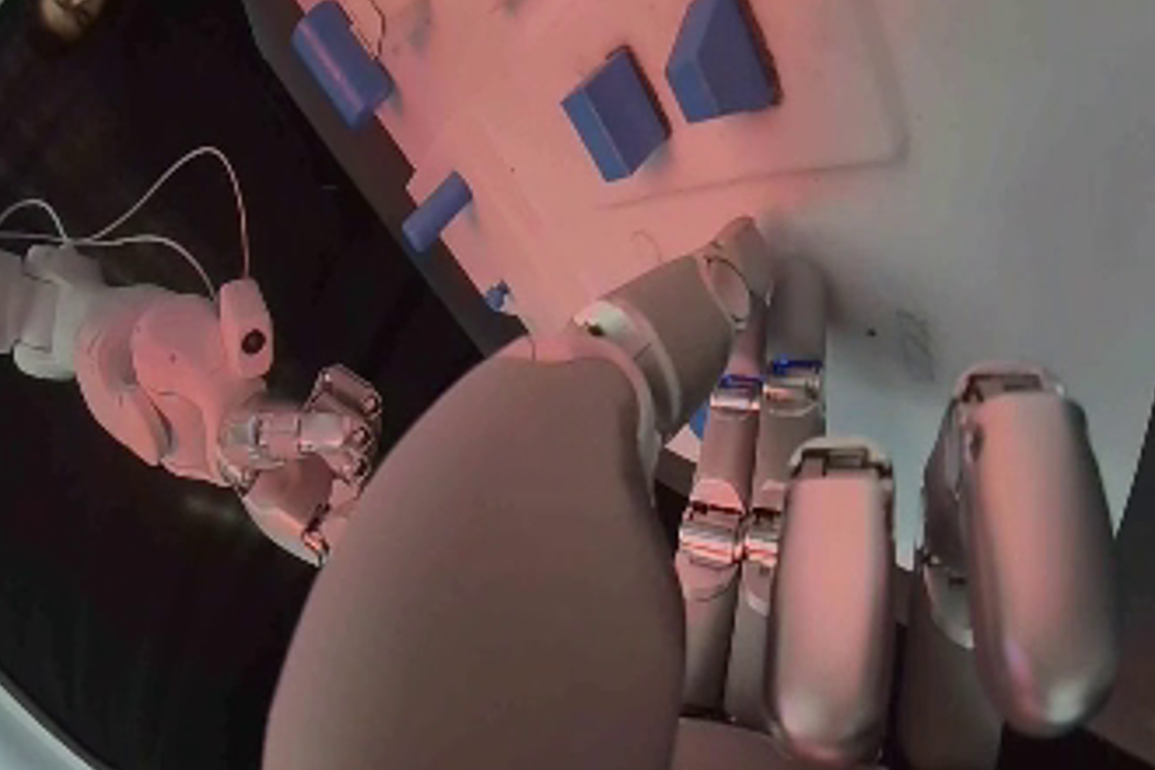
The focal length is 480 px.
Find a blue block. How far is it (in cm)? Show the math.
Pixel: (617, 113)
Opposite edges: (594, 75), (642, 161)
Apparent size = sqrt((642 - 594)^2 + (161 - 75)^2) = 98 px
Real size: about 2.1 cm
Depth = focal length * real size / apparent size = 480 * 2.1 / 98 = 10.3 cm
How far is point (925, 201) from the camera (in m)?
0.084
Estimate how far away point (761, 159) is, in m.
0.101
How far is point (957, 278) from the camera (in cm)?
8.9
